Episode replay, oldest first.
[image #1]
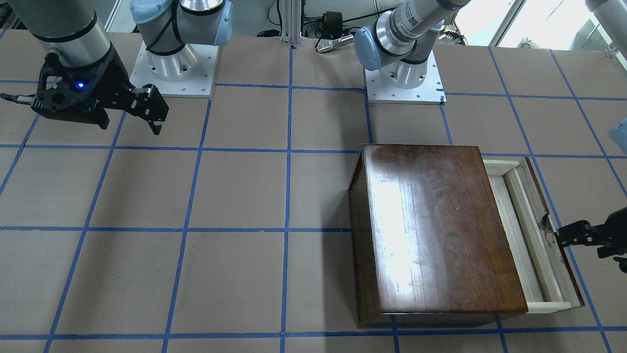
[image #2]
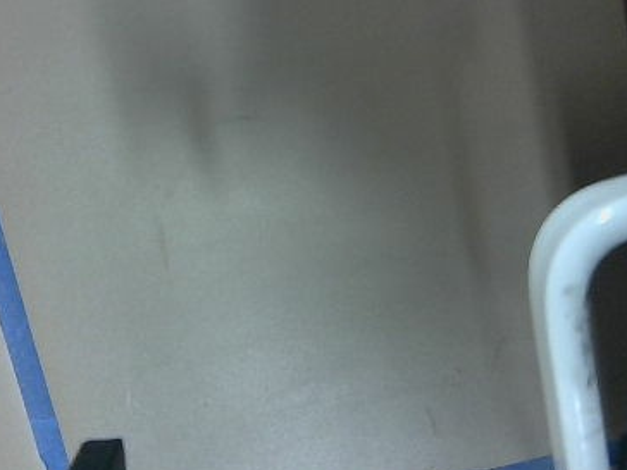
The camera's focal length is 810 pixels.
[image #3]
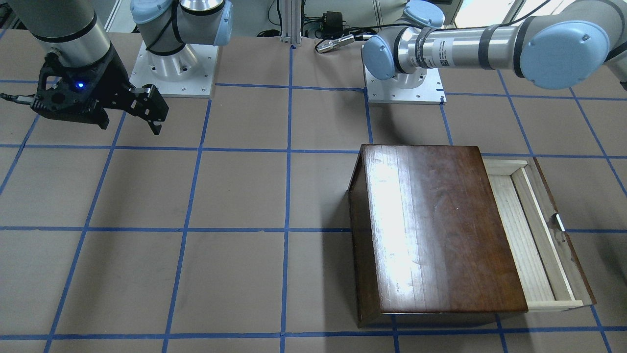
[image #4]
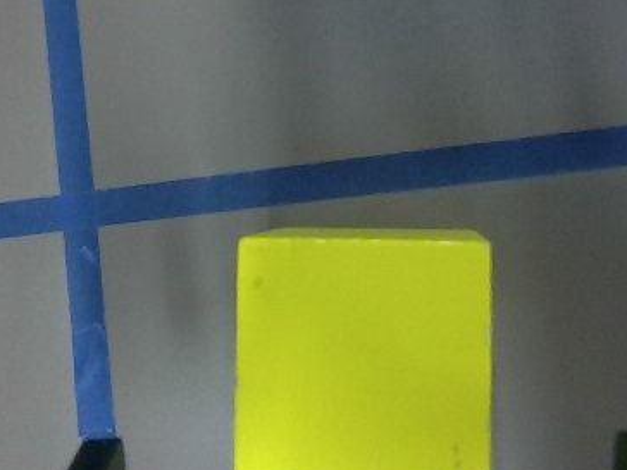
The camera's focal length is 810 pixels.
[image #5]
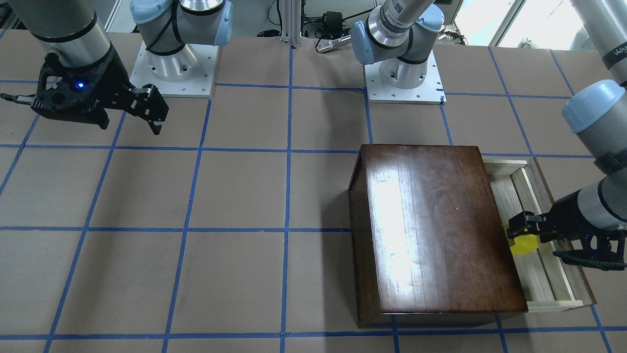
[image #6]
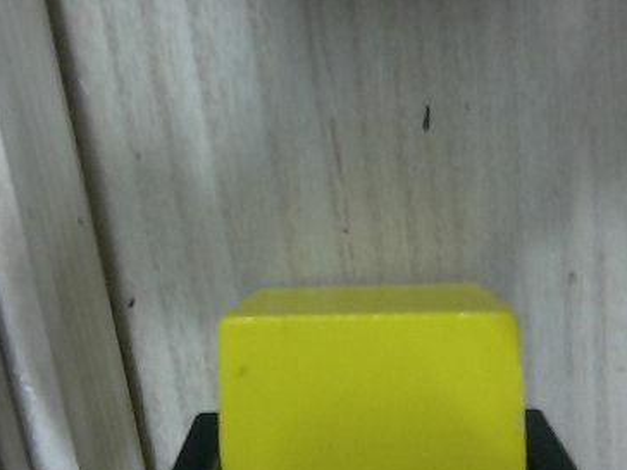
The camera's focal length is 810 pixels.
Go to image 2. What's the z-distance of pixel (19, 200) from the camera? 12 in
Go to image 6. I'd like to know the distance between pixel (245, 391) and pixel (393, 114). 3 in
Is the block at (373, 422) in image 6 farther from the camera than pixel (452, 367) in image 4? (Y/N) N
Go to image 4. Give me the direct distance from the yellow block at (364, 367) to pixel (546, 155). 3 in
